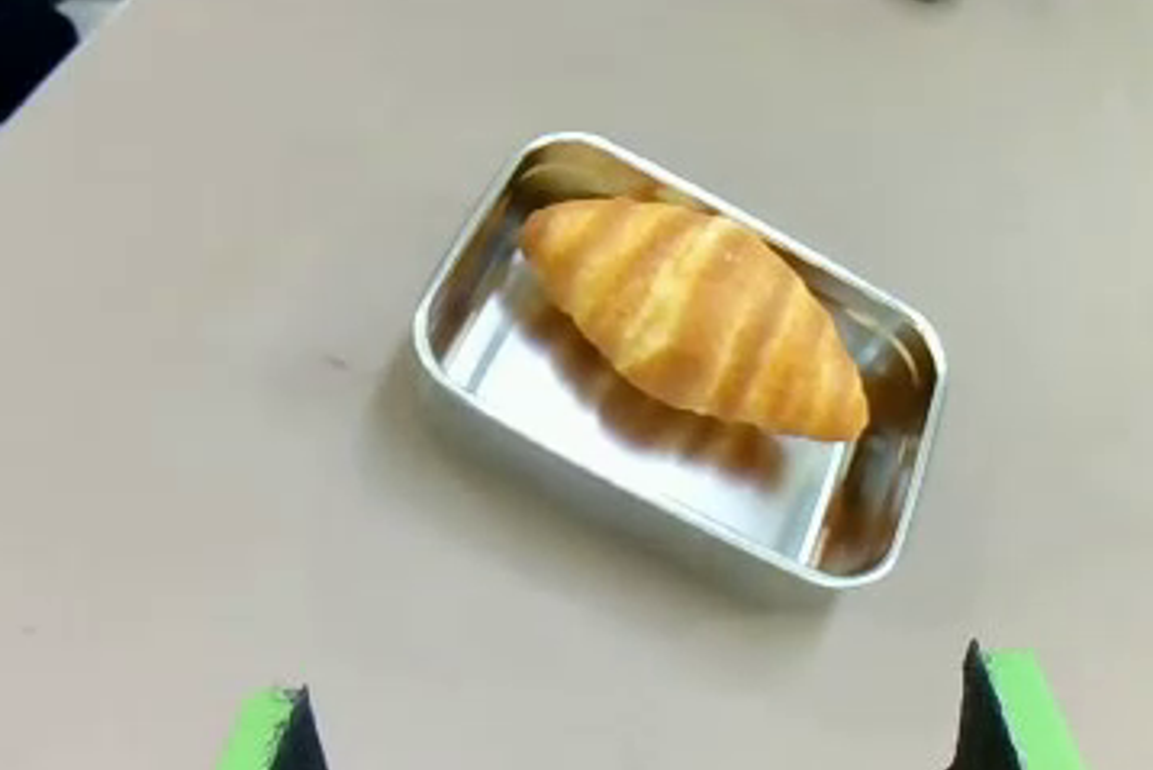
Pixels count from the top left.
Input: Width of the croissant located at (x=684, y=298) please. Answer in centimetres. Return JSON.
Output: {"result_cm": 7.0}
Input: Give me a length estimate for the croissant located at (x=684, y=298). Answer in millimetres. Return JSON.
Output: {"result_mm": 121}
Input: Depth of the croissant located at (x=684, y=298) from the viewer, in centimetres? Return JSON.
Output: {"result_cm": 42.0}
